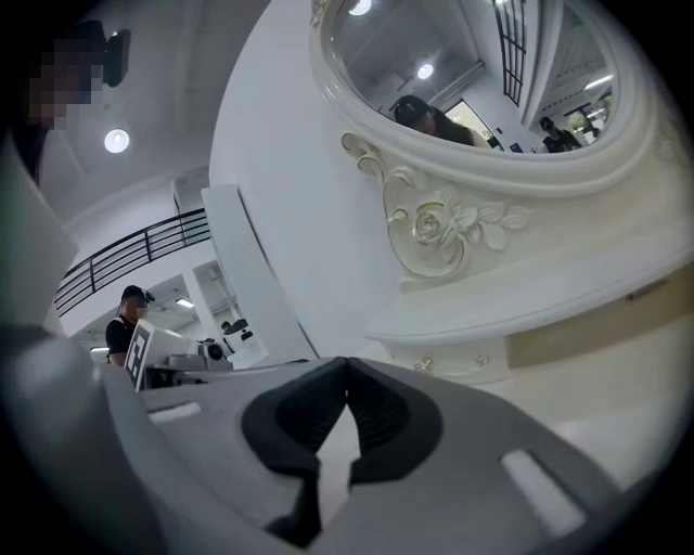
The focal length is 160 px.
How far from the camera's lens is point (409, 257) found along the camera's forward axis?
0.27m

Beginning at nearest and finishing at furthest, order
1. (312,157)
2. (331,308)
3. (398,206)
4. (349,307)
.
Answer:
(398,206) → (312,157) → (349,307) → (331,308)

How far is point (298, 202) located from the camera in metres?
0.51

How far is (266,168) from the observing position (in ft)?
1.94

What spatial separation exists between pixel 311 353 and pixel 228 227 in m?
0.97

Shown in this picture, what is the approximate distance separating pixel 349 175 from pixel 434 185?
207 millimetres

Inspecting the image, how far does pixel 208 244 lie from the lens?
256.4 centimetres

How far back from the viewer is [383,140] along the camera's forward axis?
8.16 inches

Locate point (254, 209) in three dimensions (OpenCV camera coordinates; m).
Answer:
(-0.559, -0.406, 0.856)

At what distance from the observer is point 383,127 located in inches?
7.62

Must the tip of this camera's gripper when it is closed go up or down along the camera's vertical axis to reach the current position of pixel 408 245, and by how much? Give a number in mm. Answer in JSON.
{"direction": "up", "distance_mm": 109}

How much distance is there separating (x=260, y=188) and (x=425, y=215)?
81.0cm

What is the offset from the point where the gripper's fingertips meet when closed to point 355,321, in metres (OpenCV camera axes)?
(0.031, 0.092, 0.423)

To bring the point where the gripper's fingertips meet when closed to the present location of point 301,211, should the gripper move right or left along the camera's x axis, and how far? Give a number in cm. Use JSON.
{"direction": "left", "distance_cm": 14.8}

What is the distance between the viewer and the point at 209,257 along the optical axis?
2.53m

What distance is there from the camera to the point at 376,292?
0.41 m

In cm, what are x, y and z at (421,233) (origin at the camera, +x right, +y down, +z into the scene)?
(10.9, -6.6, 22.6)

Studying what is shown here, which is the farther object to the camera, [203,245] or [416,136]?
[203,245]

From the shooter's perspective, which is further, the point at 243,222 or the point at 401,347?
the point at 243,222

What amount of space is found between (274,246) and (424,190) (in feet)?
2.53

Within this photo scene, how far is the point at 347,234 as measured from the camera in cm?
41.2

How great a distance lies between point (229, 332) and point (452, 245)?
2.59m

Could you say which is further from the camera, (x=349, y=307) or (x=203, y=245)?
(x=203, y=245)

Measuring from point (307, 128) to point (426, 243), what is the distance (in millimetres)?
446

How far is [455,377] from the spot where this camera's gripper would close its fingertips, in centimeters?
15.5

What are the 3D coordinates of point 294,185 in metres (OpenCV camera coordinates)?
(-0.180, -0.309, 0.493)

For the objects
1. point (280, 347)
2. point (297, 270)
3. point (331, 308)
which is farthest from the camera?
point (280, 347)
